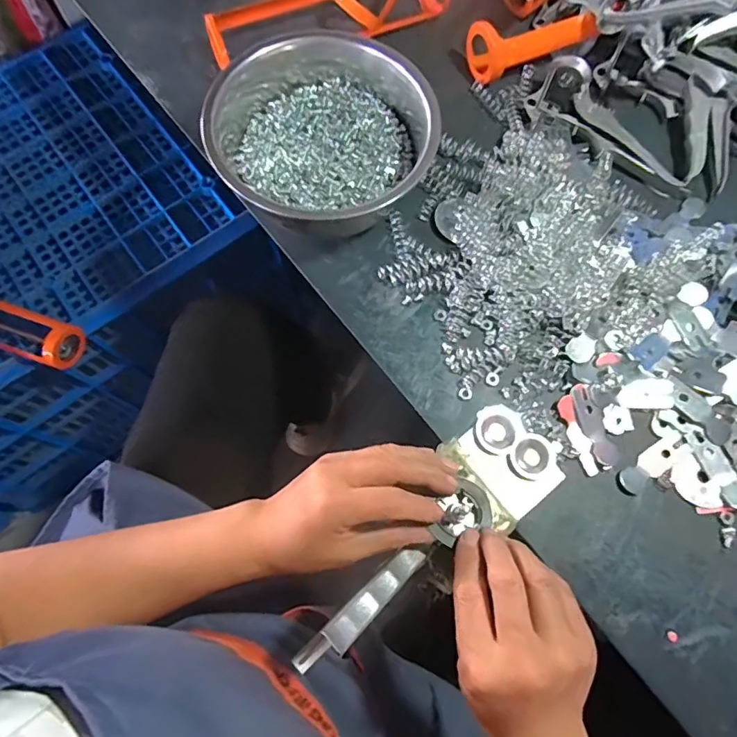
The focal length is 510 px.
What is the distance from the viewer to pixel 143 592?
12.70 inches

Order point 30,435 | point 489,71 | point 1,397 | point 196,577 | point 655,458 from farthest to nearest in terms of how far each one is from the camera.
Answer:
point 30,435 → point 1,397 → point 489,71 → point 655,458 → point 196,577

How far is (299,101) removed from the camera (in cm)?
46.6

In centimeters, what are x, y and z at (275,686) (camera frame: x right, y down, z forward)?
(-5.6, 19.2, 30.6)

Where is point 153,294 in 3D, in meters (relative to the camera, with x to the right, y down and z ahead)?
(-0.278, -0.096, 0.658)

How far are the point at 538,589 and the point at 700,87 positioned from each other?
49.1cm

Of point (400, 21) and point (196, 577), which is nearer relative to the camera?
point (196, 577)

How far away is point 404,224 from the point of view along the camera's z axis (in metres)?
0.460

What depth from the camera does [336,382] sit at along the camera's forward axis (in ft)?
2.924

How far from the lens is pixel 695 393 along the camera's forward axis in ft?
1.344

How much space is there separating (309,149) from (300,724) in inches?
17.31

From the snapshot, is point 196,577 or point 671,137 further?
point 671,137

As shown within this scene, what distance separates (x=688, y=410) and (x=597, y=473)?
0.302 ft

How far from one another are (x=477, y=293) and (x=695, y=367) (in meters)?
0.187

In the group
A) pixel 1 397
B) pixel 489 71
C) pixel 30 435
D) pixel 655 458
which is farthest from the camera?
pixel 30 435

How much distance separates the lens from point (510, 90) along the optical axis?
51.0cm

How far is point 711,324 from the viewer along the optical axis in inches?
16.40

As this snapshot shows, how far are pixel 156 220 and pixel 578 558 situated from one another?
63.4 cm

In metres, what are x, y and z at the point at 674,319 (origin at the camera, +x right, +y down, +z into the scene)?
(0.253, -0.041, 0.421)

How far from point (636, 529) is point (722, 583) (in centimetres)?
6.9

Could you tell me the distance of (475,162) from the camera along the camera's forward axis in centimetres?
47.8

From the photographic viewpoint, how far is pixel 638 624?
1.194 feet

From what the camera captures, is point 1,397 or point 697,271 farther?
point 1,397
